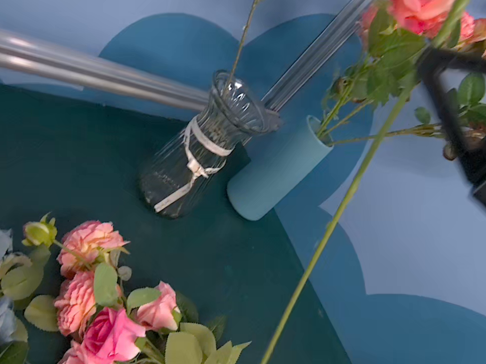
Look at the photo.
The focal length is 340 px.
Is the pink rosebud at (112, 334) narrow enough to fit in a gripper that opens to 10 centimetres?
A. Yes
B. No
A
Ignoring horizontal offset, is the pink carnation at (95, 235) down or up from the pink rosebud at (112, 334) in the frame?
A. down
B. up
B
